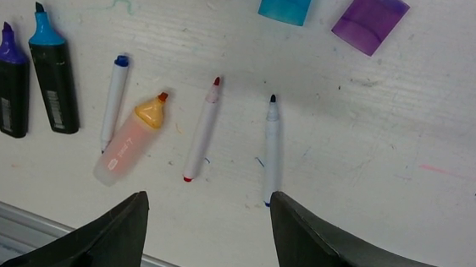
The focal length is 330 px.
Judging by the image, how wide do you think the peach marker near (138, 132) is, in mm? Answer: approx. 25 millimeters
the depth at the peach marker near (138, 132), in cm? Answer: approx. 24.4 centimeters
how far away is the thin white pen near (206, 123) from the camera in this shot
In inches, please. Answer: approx. 9.3 inches
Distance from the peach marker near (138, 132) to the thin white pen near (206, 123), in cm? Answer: approx. 5.0 centimeters
